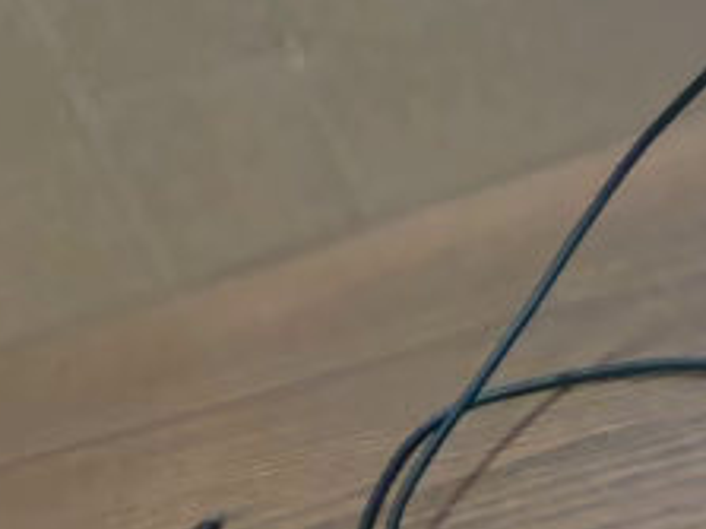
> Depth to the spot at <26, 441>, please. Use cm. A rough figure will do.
59 cm
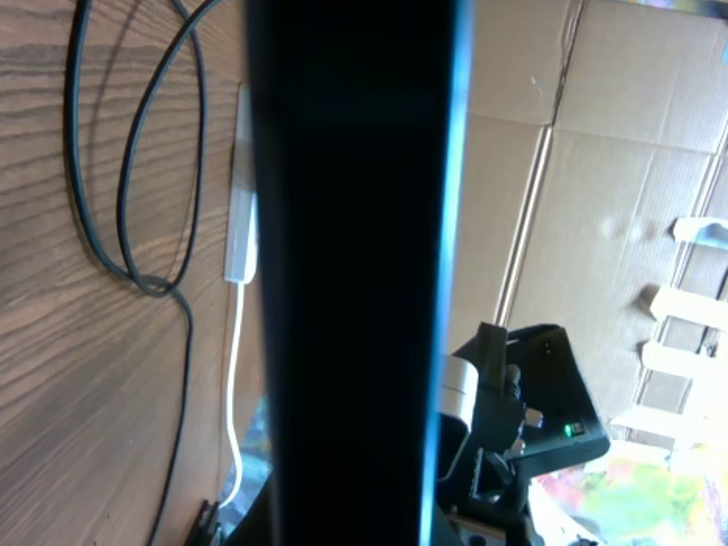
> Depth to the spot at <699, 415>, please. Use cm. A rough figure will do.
104 cm
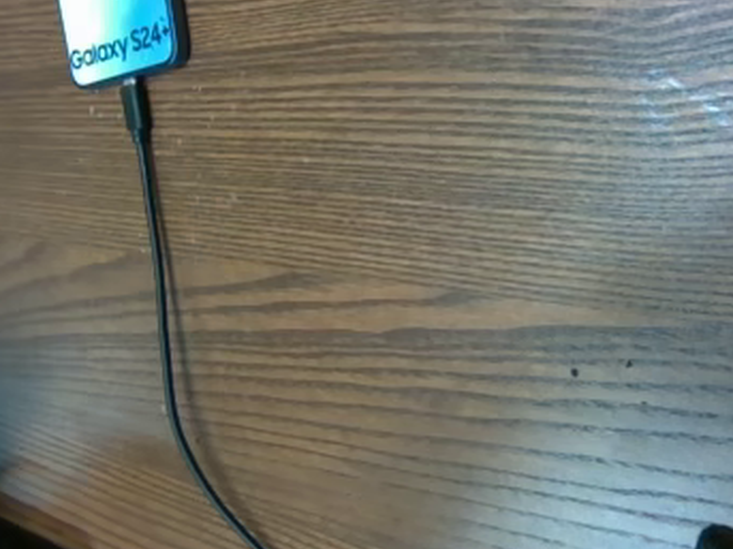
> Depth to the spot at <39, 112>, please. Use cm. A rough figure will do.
36 cm
